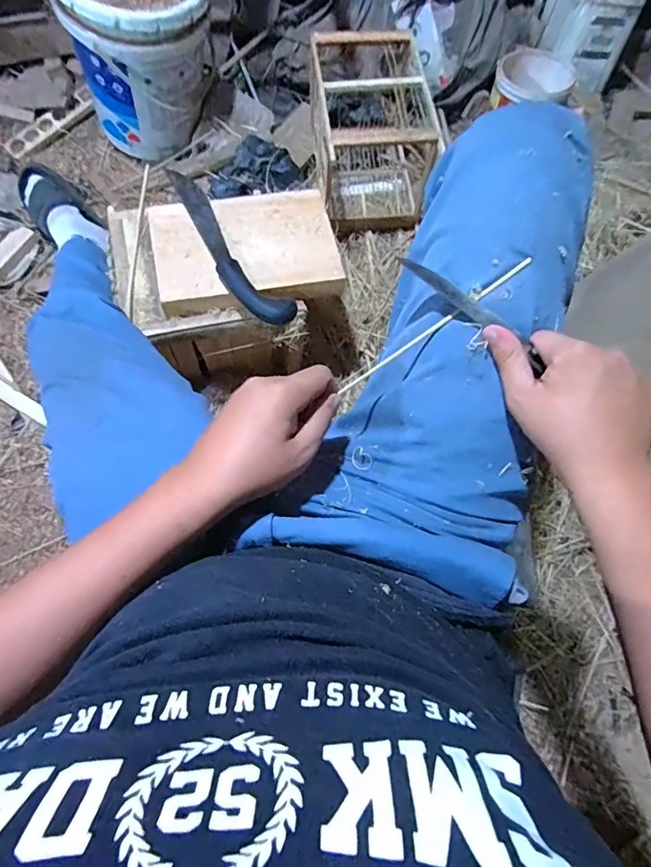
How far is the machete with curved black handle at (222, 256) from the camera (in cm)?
75.8
